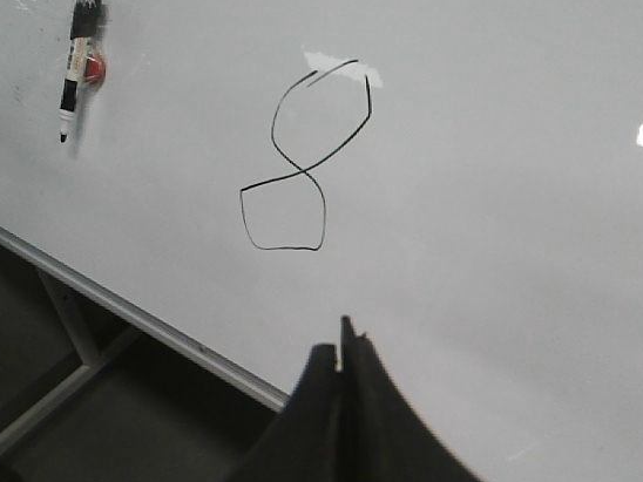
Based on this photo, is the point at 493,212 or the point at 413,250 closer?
the point at 493,212

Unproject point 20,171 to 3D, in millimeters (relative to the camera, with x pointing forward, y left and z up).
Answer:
(640, 327, 76)

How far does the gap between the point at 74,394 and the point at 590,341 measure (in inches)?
47.16

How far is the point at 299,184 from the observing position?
444mm

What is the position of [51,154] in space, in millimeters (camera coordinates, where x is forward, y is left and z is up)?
(608, 280, 90)

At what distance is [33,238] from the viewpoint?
0.640m

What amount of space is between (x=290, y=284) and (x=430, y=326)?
0.119 m

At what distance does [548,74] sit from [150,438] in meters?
1.111

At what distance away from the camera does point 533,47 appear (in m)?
0.344

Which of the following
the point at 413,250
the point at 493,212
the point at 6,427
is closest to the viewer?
the point at 493,212

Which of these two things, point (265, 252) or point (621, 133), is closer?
point (621, 133)

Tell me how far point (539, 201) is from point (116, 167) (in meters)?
0.389

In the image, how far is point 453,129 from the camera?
0.376 m

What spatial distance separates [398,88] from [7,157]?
0.475 meters

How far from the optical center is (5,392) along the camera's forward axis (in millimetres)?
1177

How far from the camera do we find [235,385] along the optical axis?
49.2 cm

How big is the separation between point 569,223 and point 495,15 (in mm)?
136

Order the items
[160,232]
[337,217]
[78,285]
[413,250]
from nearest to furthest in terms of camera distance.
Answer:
[413,250], [337,217], [160,232], [78,285]

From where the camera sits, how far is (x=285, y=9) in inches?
17.23

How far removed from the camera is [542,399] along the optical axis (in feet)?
1.167

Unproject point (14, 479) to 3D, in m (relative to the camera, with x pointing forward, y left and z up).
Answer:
(1.166, 0.601, -0.466)

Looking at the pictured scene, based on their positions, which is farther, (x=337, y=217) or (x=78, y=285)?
(x=78, y=285)

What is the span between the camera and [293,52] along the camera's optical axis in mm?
437
